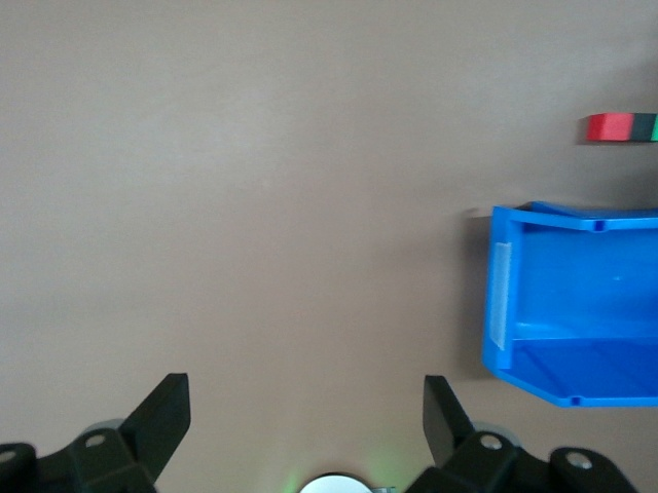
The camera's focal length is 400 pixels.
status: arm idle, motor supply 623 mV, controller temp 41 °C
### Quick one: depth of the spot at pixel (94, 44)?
around 54.8 cm

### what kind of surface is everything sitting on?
it's a plain, smooth greyish-beige surface.

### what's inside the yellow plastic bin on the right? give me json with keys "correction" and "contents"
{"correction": "the bin is blue, not yellow", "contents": "nothing visible in the part that's in view"}

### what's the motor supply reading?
623 mV

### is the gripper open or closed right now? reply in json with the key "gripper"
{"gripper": "open"}

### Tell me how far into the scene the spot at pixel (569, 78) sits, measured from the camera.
around 53.6 cm

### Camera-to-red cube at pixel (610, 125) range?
around 51.5 cm

